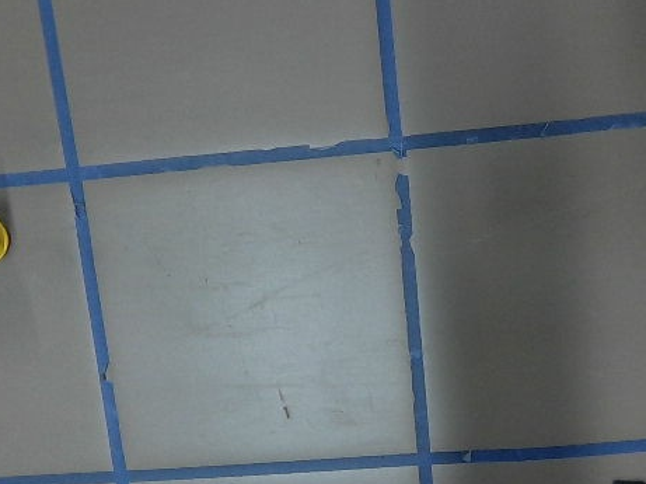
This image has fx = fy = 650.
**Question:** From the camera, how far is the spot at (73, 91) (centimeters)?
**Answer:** 49.1 cm

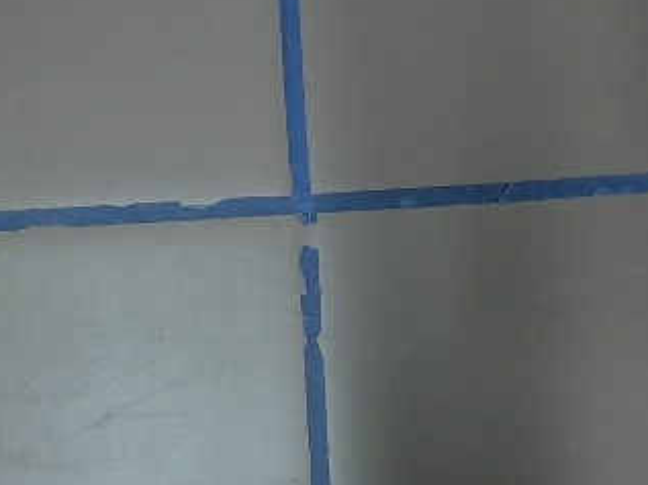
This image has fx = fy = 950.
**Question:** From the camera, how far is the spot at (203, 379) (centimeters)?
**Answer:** 49.2 cm

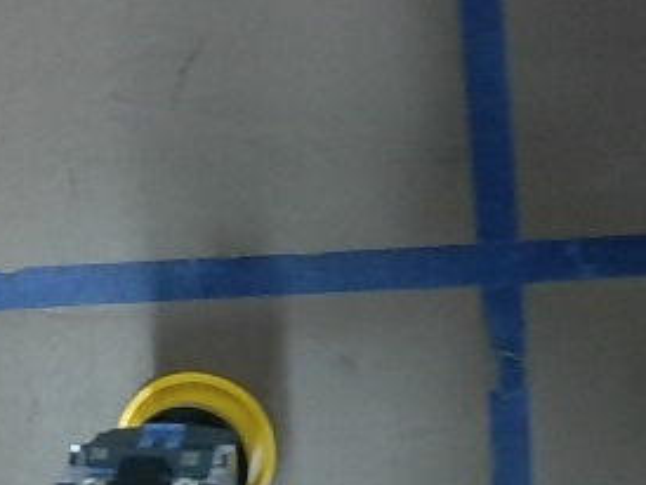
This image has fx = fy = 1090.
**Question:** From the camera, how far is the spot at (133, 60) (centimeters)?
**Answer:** 25.9 cm

